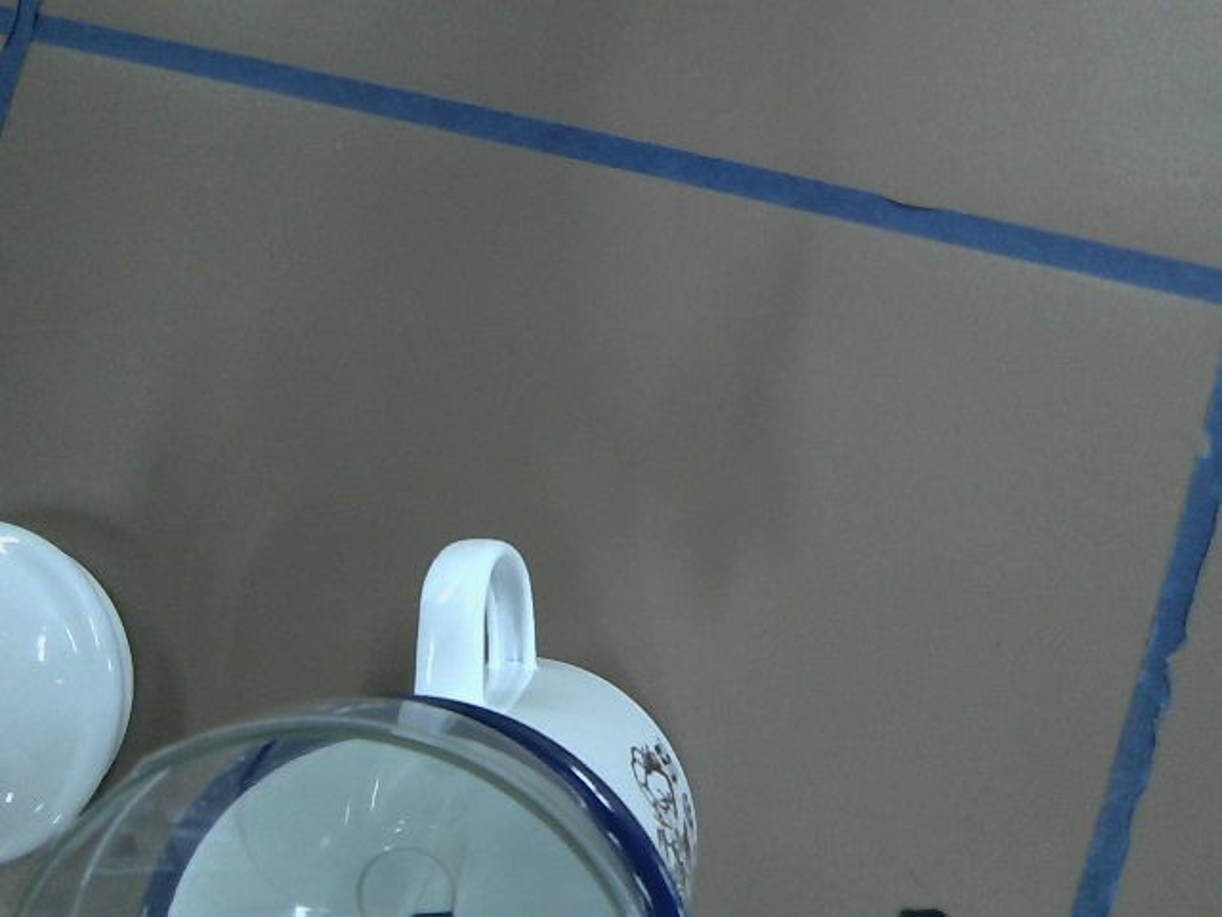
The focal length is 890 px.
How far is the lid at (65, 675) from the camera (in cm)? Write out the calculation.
Actual size ≈ 8.2 cm
Opposite edges: (65, 554), (65, 826)
Size in pixels = 826 - 554 = 272 px
Depth = focal length * actual size / size in pixels = 890 * 8.2 / 272 = 26.8 cm
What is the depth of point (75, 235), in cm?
29.0
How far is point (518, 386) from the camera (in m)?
0.267
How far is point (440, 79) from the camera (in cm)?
27.6
